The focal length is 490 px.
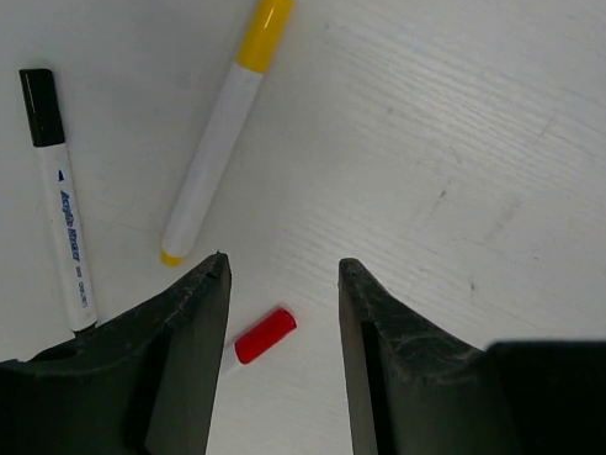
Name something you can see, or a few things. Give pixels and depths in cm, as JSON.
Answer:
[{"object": "loose red cap", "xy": [264, 334], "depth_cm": 23.1}, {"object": "fitted black cap", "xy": [38, 107], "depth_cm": 19.1}, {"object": "thin pens", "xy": [205, 160], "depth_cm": 20.6}]

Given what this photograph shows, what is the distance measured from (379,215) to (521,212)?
63 mm

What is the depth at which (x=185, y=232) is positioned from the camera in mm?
217

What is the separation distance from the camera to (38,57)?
192mm

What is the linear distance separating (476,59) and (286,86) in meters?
0.077

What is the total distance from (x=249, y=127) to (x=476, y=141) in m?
0.096

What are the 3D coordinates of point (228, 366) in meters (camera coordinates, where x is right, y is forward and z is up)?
(-0.037, 0.240, -0.069)

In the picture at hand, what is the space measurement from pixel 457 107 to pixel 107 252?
0.167 metres

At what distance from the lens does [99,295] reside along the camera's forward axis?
23.1 cm

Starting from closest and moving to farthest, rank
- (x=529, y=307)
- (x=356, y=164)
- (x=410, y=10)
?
1. (x=410, y=10)
2. (x=356, y=164)
3. (x=529, y=307)

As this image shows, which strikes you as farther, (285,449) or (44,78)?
(285,449)

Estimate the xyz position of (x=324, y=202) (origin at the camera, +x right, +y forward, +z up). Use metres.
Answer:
(0.009, 0.214, 0.011)

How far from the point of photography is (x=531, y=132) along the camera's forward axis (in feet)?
0.661

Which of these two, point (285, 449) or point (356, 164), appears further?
point (285, 449)

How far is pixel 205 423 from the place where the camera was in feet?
0.381

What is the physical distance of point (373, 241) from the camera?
220 millimetres

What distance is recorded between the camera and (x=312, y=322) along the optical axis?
235 mm

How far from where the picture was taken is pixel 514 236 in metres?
0.218
